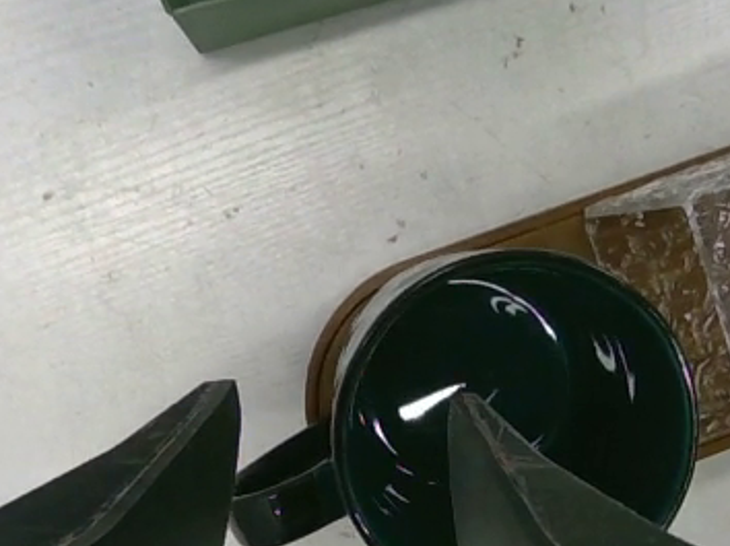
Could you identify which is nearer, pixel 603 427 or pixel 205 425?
pixel 205 425

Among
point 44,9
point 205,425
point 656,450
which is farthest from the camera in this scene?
point 44,9

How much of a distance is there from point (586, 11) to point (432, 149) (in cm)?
7.6

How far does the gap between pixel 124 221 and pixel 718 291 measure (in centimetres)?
20.0

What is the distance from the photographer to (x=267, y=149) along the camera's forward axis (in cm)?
29.7

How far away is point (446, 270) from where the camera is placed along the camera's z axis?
189 millimetres

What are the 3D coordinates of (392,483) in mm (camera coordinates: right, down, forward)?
(7, 56, 212)

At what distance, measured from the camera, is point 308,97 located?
29.7cm

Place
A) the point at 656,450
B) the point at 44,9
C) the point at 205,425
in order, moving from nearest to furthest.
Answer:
the point at 205,425 → the point at 656,450 → the point at 44,9

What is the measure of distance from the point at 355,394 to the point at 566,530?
0.110 metres

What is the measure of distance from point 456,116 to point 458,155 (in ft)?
0.047

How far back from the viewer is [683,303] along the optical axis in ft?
0.901

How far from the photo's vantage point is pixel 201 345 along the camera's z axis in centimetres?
29.7

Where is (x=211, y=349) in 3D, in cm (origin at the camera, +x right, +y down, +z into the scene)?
(-5.6, 2.8, 29.8)

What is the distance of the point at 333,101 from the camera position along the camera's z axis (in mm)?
298

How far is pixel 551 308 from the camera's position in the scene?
8.66 inches

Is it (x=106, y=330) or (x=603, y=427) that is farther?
(x=106, y=330)

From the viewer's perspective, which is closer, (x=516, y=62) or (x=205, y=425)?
(x=205, y=425)

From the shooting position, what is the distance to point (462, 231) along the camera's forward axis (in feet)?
0.988

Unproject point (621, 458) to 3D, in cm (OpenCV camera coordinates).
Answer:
(6.7, 4.8, 20.7)

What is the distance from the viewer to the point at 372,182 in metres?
0.299

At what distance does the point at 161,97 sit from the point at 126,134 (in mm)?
18

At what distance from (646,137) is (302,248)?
13.4cm
